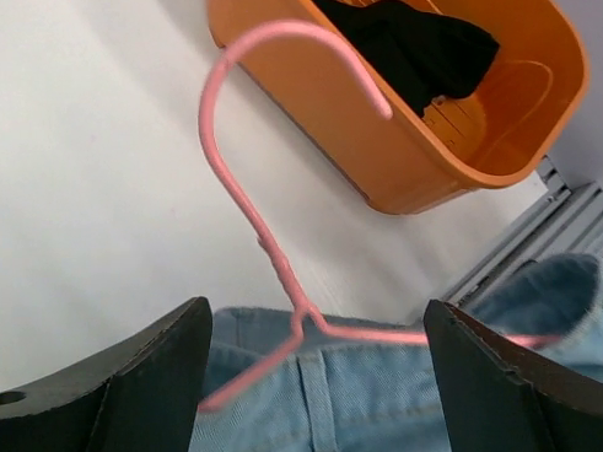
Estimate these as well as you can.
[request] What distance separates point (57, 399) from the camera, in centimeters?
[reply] About 7.4 cm
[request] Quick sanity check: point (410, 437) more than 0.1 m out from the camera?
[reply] Yes
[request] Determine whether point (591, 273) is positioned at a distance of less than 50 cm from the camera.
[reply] Yes
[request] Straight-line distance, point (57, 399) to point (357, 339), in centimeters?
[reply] About 18.7 cm
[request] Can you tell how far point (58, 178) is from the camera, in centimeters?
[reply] About 44.5 cm
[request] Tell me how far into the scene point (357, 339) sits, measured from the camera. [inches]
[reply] About 9.7 in
